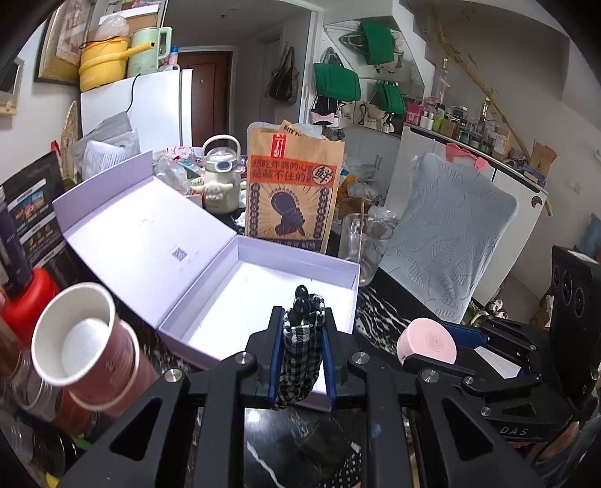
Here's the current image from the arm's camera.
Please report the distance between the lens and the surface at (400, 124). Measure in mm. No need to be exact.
2108 mm
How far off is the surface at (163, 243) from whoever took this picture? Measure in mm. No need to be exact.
301 mm
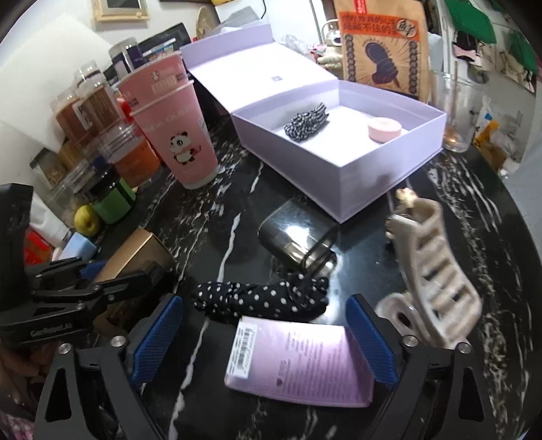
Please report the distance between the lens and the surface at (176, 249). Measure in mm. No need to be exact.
212 mm
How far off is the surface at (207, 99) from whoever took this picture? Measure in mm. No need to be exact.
425 mm
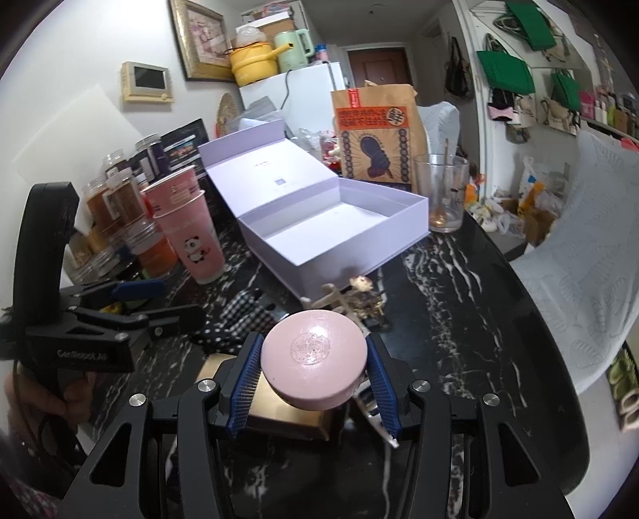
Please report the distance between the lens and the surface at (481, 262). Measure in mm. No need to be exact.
266 mm
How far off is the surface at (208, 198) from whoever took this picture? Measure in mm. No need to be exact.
533 mm
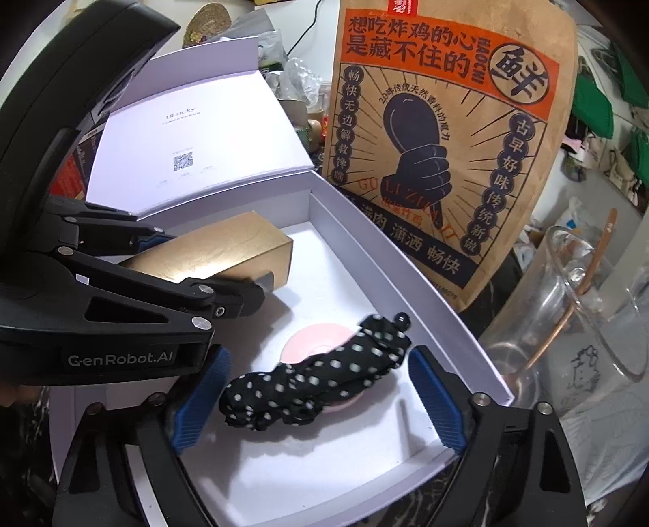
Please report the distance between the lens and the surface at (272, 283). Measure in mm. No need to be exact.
148 mm
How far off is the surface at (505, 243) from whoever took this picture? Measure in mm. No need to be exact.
120 mm
